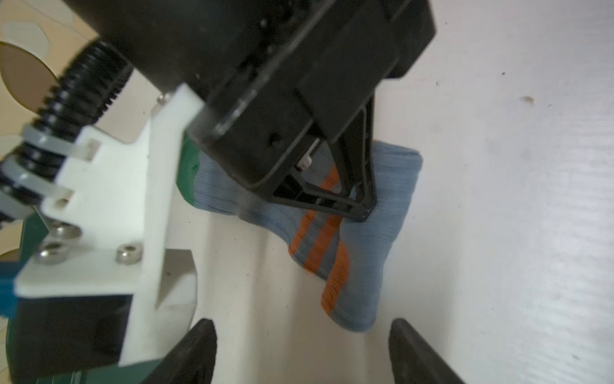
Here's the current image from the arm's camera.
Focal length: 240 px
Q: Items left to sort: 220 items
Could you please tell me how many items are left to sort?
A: 220 items.
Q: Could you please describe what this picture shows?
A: A black robot gripper is reaching down to a grey-blue piece of fabric, which looks like a sock with orange stripes, on a white surface.
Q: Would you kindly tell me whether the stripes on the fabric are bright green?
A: No, they are orange.
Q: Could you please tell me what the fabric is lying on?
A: A white, table-like surface.
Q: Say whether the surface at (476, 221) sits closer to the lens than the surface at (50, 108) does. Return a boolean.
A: False
